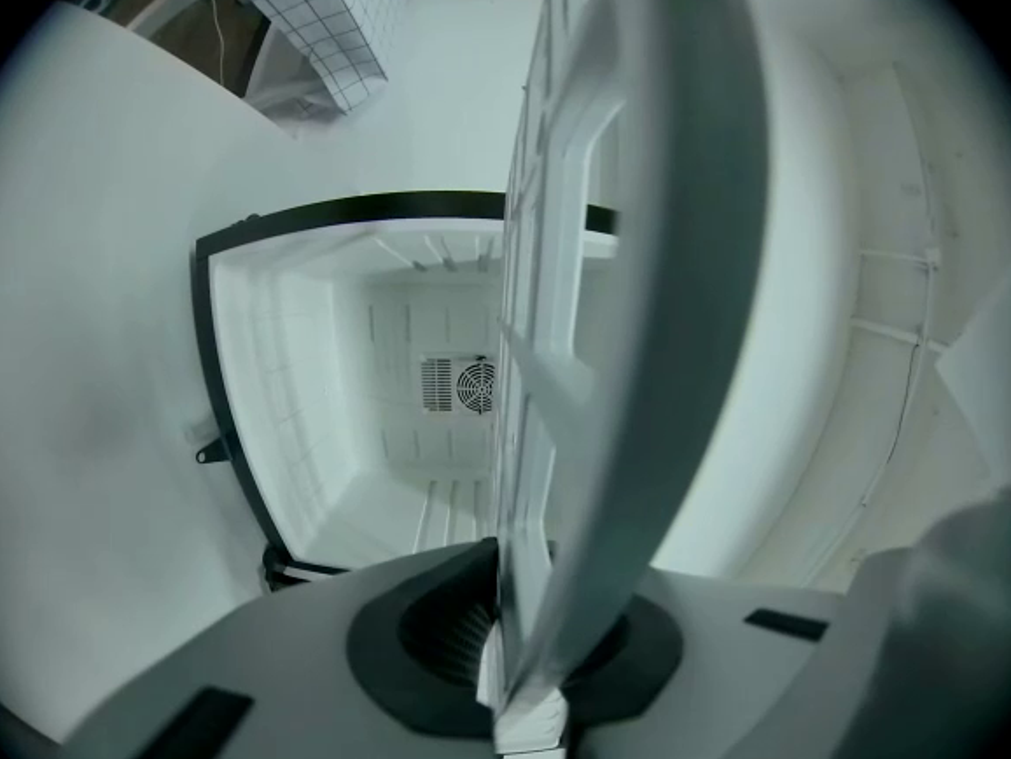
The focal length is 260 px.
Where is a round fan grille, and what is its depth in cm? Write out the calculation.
Pixel: (474, 383)
Endpoints: (473, 409), (476, 362)
Apparent size = sqrt((476 - 473)^2 + (409 - 362)^2) = 47 px
Actual size ≈ 7.8 cm
Depth = focal length * actual size / apparent size = 260 * 7.8 / 47 = 43.1 cm
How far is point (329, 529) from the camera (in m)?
0.333
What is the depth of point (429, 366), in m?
0.407
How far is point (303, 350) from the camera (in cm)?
29.3
